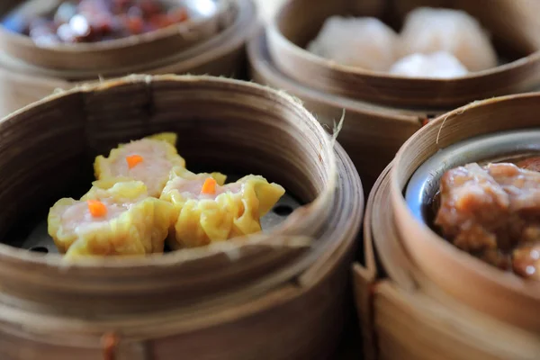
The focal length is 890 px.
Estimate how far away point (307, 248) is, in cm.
30.1
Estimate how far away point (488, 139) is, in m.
0.342
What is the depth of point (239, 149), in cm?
38.3
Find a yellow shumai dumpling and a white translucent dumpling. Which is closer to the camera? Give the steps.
Yellow shumai dumpling: pixel (216, 206), depth ~ 33.5 cm
White translucent dumpling: pixel (448, 37), depth ~ 42.2 cm
Comparison: 33.5 < 42.2
Answer: yellow shumai dumpling
